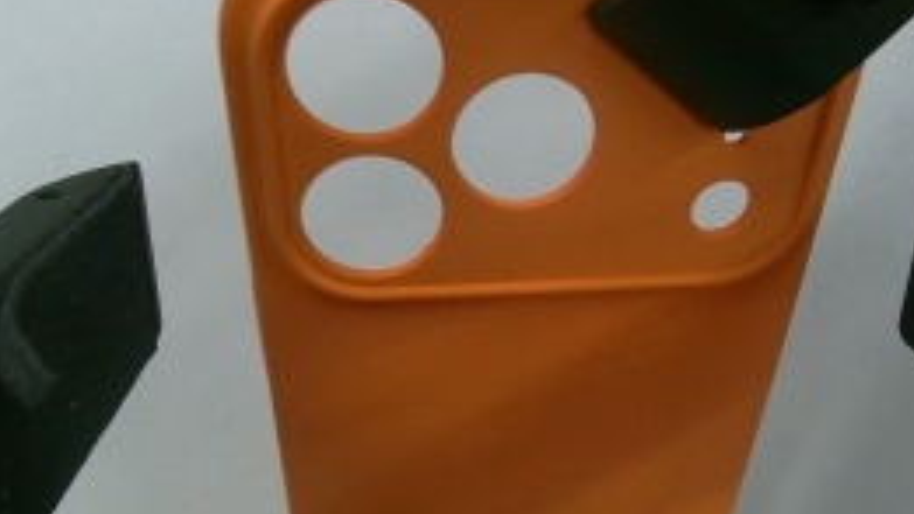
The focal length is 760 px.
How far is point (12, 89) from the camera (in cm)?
26.8
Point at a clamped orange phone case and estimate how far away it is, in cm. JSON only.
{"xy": [523, 379], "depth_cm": 8.9}
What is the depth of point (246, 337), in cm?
21.9
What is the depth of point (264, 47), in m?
0.08
